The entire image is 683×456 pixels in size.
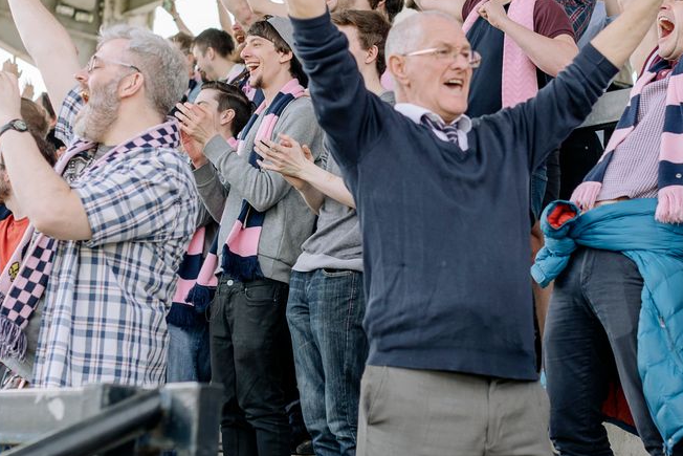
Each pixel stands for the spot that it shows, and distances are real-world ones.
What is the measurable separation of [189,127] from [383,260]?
1.45 meters

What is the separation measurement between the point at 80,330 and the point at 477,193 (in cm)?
105

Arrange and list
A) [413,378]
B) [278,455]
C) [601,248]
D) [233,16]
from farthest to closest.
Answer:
1. [233,16]
2. [278,455]
3. [601,248]
4. [413,378]

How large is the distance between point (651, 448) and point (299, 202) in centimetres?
169

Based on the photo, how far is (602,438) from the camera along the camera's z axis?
3.78 metres

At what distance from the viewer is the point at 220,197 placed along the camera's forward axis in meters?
5.30

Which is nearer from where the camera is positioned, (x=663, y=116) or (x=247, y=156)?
(x=663, y=116)

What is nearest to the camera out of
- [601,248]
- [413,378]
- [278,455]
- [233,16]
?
[413,378]

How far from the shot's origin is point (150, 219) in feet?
11.8

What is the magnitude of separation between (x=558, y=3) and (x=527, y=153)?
1731mm

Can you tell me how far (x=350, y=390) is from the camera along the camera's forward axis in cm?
433

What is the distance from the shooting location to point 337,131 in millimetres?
3130

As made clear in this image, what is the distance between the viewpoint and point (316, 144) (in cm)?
481

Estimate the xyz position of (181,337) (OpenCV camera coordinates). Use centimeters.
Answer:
(-59, 40, 532)

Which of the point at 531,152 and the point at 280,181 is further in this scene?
the point at 280,181

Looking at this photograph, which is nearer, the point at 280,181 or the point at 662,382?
the point at 662,382

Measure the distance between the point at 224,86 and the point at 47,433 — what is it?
354 cm

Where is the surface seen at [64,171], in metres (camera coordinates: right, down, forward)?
(-0.77, -0.16, 3.96)

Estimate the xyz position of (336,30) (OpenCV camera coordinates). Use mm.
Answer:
(-10, -433, 3107)

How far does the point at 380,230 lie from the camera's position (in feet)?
10.3

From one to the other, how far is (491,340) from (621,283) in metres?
0.79

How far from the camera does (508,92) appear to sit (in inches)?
187

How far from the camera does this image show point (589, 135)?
17.1 feet
